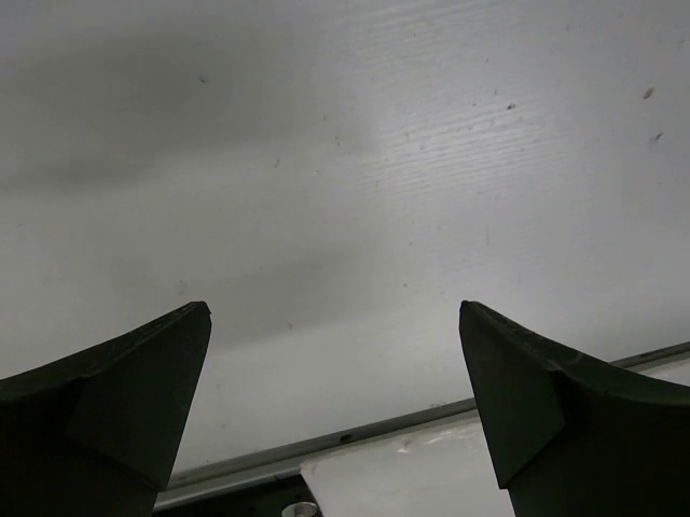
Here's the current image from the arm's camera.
the spot at pixel (194, 415) depth (from camera) (millimetres) = 278
the spot at pixel (238, 369) depth value (millimetres) = 261
the spot at pixel (354, 461) or the spot at pixel (609, 203) farther away = spot at pixel (354, 461)
